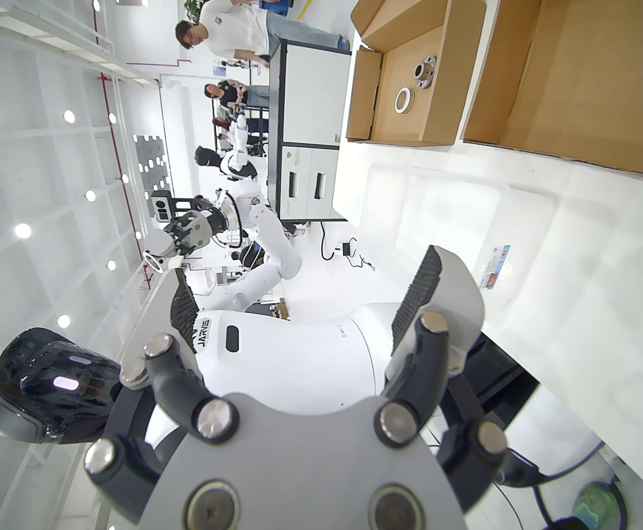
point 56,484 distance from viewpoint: 2.6 meters.
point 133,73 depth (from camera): 4.2 meters.
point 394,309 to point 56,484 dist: 4.7 meters.
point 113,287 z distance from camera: 4.7 meters.
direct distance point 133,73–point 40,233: 3.3 meters.
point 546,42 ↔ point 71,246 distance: 5.2 meters.
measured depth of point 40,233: 3.1 meters.
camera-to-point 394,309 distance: 0.6 meters.
